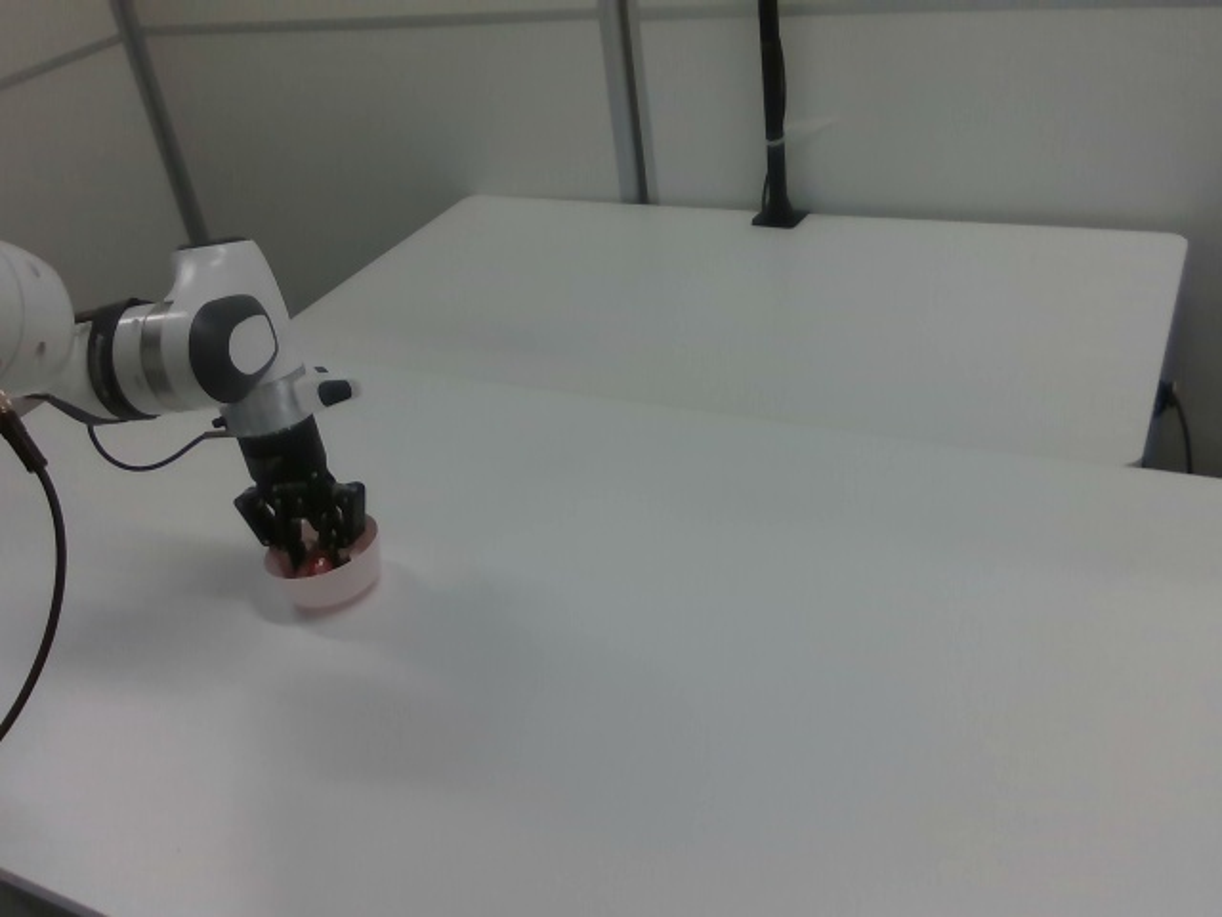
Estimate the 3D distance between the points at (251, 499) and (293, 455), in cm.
10.1
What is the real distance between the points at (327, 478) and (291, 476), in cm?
4.3
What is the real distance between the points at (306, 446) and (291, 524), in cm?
10.3
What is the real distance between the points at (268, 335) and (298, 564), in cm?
27.4
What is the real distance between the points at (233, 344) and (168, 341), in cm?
5.1
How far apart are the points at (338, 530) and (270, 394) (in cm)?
17.1
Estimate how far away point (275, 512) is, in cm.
115.9
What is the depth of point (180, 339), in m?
0.959
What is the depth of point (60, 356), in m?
0.786
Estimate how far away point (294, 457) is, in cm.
111.1
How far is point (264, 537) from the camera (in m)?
1.185
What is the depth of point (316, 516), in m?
1.146
